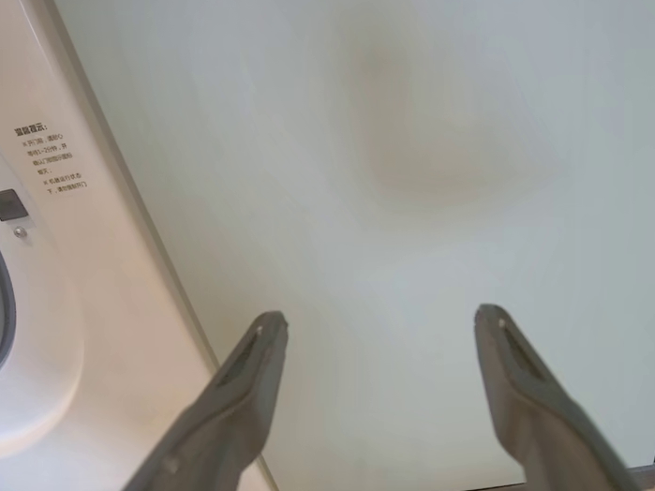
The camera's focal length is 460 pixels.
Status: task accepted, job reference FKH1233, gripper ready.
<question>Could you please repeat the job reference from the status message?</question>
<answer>FKH1233</answer>
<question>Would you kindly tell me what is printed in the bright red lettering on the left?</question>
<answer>The lettering on the left is dark rather than bright red, and it appears to be a notice in Chinese.</answer>
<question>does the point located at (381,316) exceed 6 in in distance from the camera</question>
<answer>Yes.</answer>
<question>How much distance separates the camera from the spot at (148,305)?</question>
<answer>Around 15.0 in.</answer>
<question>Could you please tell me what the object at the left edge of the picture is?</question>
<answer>It looks like part of a white front-loading washing machine or dryer.</answer>
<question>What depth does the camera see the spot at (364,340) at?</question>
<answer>Around 15.3 in.</answer>
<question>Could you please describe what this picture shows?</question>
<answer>A gripper's two grey fingers reach up from the bottom edge in front of a plain, pale surface, with part of a white front-loading appliance on the left.</answer>
